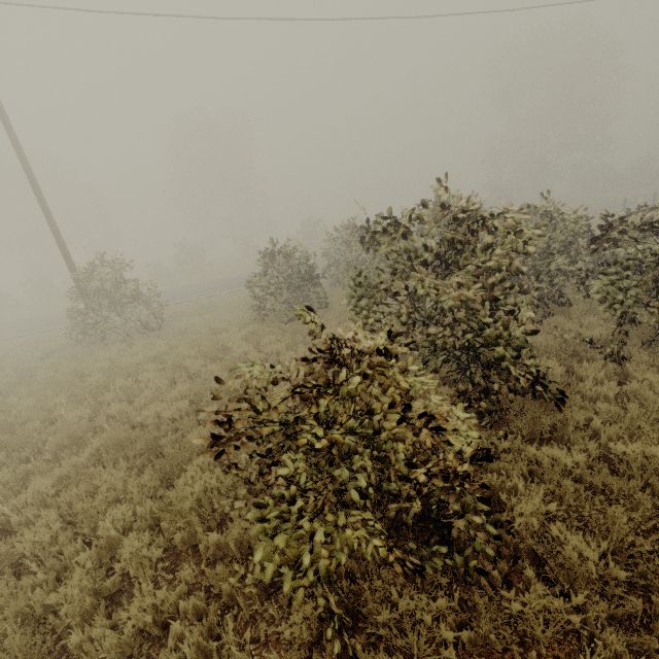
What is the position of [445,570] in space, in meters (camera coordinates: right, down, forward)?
(1.26, 2.62, 3.57)

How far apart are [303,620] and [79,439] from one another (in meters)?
6.20

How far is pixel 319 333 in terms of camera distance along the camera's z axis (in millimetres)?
3006

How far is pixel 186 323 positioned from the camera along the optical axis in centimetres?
1470

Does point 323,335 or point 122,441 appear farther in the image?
point 122,441

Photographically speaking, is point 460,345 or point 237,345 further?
point 237,345

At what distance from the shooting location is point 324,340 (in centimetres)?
310

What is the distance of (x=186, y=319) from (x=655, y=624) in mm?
14363

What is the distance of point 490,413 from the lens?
14.9 feet

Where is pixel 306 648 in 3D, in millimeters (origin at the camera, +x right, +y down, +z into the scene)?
(-220, 3028, 3131)

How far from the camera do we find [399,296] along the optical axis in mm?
4523

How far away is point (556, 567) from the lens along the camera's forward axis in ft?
9.91

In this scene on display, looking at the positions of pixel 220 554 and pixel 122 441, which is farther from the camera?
pixel 122 441

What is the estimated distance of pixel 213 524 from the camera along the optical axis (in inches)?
174

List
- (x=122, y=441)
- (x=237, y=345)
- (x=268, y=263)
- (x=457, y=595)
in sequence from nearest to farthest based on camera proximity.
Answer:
1. (x=457, y=595)
2. (x=122, y=441)
3. (x=237, y=345)
4. (x=268, y=263)

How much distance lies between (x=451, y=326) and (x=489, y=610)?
10.6 ft

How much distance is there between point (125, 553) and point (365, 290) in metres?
5.35

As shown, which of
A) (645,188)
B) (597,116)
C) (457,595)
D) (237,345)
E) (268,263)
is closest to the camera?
(457,595)
